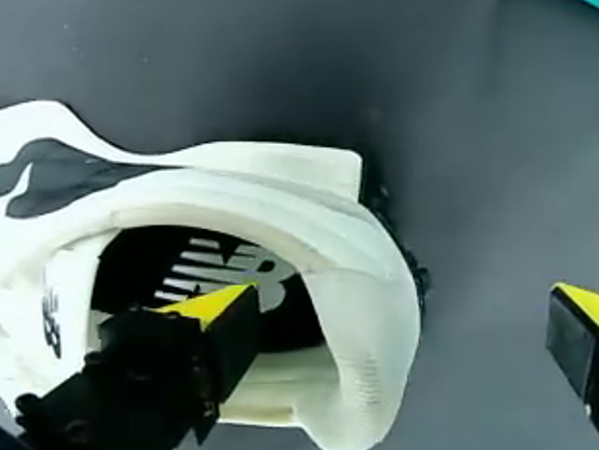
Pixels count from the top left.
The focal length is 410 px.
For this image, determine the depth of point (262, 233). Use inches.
4.3 in
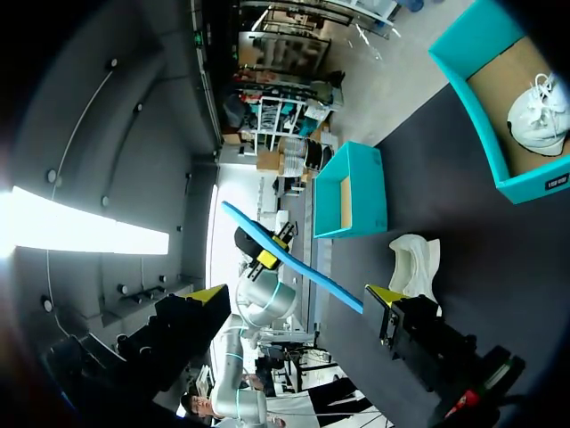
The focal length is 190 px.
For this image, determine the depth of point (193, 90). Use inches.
97.1 in
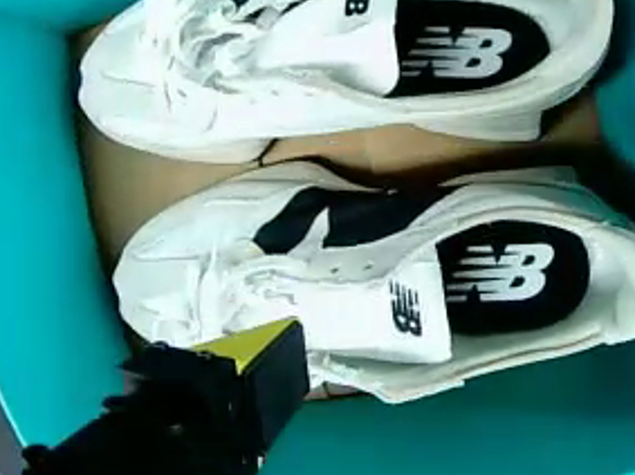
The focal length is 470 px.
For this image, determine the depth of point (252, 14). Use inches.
7.3 in
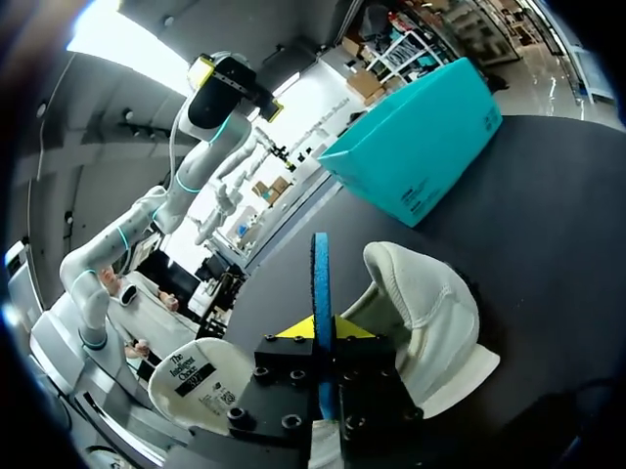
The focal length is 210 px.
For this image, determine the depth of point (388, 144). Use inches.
8.7 in
